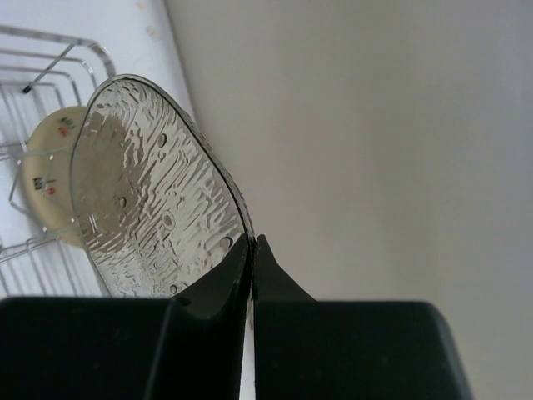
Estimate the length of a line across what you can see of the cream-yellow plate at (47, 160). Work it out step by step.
True size ≈ 12.7 cm
Edge pixels: (50, 229), (55, 111)
Size in the image = √((55 − 50)² + (229 − 111)²) = 118 px
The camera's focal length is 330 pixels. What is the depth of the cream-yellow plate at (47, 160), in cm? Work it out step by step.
Distance from the camera = focal length × true size ÷ size in the image = 330 × 12.7 ÷ 118 = 35.5 cm
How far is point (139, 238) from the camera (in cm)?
21.3
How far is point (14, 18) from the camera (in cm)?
37.0
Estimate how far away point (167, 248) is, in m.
0.194
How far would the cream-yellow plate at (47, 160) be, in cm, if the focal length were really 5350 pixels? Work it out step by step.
Distance from the camera = focal length × true size ÷ size in the image = 5350 × 12.7 ÷ 118 = 575.8 cm
